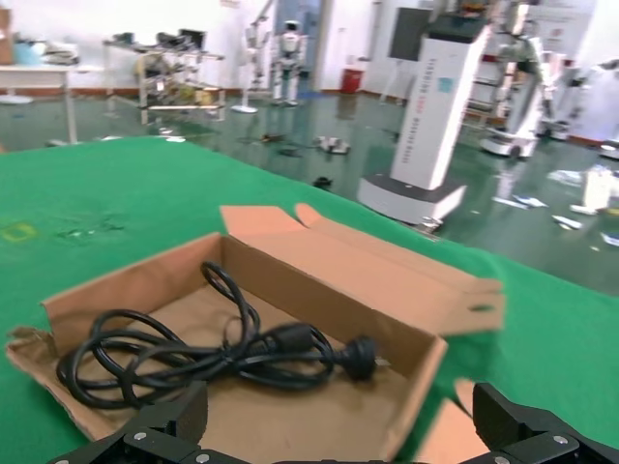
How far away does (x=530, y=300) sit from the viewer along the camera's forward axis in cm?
47.0

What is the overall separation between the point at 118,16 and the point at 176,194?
15.238 feet

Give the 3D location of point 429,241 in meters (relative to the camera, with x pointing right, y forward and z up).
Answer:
(0.177, 0.566, -0.010)

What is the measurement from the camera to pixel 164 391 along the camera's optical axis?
0.26m

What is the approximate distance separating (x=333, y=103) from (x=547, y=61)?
3.37 metres

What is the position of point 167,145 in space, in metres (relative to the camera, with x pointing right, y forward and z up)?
(-0.320, 0.841, 0.198)

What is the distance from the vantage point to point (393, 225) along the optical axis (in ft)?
1.96

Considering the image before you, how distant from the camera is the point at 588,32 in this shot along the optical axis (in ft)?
16.90

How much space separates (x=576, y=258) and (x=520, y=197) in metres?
1.10

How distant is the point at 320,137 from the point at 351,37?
3.11m

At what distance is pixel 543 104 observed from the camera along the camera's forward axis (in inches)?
185.23

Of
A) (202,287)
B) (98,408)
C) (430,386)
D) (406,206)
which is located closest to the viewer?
(98,408)

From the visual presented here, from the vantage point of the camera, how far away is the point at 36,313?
1.088ft

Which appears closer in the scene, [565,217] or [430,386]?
[430,386]

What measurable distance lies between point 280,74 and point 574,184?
4.26 m

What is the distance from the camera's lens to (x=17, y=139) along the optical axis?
3.00 meters

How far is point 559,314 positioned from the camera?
451mm

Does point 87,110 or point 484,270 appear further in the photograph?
point 87,110

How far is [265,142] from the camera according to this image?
156.40 inches

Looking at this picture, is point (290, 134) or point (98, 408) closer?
point (98, 408)

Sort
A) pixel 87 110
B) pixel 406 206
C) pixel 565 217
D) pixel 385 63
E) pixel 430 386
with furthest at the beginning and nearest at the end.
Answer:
1. pixel 385 63
2. pixel 87 110
3. pixel 565 217
4. pixel 406 206
5. pixel 430 386

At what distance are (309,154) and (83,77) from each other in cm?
289.1

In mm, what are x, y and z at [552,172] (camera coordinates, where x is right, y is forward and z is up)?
(2865, 4459, 734)
